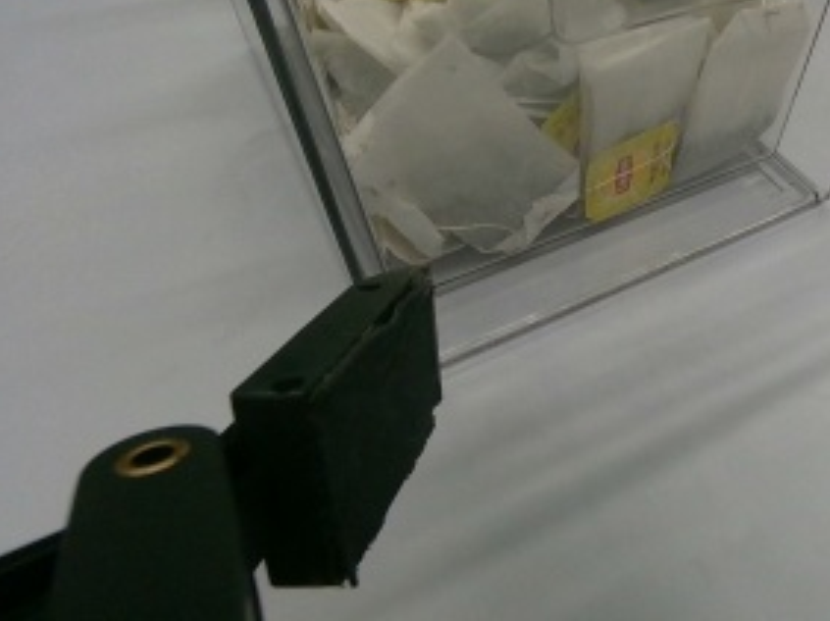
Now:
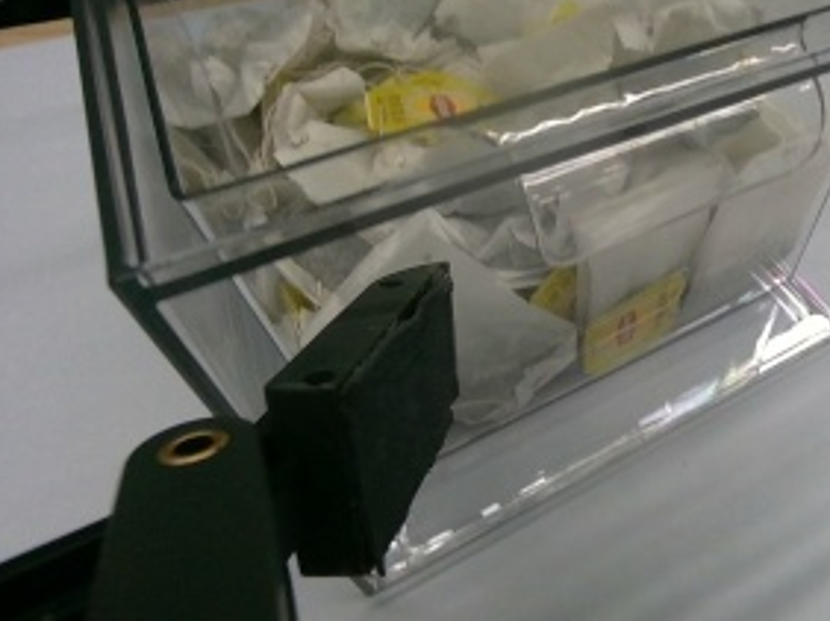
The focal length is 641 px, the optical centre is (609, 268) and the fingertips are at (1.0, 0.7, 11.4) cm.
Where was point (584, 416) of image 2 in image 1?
[585, 259]
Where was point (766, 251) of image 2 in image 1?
[751, 120]
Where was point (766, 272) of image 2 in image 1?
[751, 142]
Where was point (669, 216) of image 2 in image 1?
[662, 55]
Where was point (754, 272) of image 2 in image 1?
[740, 140]
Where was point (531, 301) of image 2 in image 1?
[541, 129]
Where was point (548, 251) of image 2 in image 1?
[557, 74]
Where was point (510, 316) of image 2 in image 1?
[523, 139]
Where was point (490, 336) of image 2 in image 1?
[504, 157]
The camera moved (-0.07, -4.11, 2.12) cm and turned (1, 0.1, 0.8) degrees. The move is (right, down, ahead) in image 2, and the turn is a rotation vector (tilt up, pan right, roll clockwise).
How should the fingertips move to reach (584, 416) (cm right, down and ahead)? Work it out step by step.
Same point in image 1: (585, 259)
Lens distortion: small
Without the rotation = (585, 259) rotated by (-1, -0.1, -0.8) degrees = (584, 271)
Parallax in y = 271 - 416 = -145 px
Pixels from centre = 271 - 268 = 3 px
Depth = (focal length * move down - pixels from centre * move ahead) / parallax = (641 * (-4.11) - 3 * 2.12) / (-145) = (-2634.51 - 6.36) / (-145) = -2640.87 / (-145) = 18.2 cm
Right of the camera = (x - centre x) * depth / focal length = (584 - 609) * 18.2 / 641 = -0.7 cm
Down from the camera = (y - centre y) * depth / focal length = (416 - 268) * 18.2 / 641 = 4.2 cm
From the fingertips = (right, down, depth) - fingertips = (-0.7, 4.2, 18.2) - (1.0, 0.7, 11.4) = (-1.7, 3.5, 6.8) cm
If I closed now, would that point be between the fingertips? no
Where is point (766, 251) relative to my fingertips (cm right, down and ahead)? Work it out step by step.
Same point in image 1: (751, 120)
Lens distortion: small
Without the rotation = (751, 120) rotated by (-1, -0.1, -0.8) degrees = (747, 130)
Parallax in y = 130 - 251 = -121 px
Pixels from centre = 130 - 268 = -138 px
Depth = (focal length * move down - pixels from centre * move ahead) / parallax = (641 * (-4.11) - (-138) * 2.12) / (-121) = (-2634.51 - (-292.56)) / (-121) = -2341.95 / (-121) = 19.4 cm
Right of the camera = (x - centre x) * depth / focal length = (766 - 609) * 19.4 / 641 = 4.8 cm
Down from the camera = (y - centre y) * depth / focal length = (251 - 268) * 19.4 / 641 = -0.5 cm
From the fingertips = (right, down, depth) - fingertips = (4.8, -0.5, 19.4) - (1.0, 0.7, 11.4) = (3.8, -1.2, 8.0) cm
If I closed now, would that point be between the fingertips? no
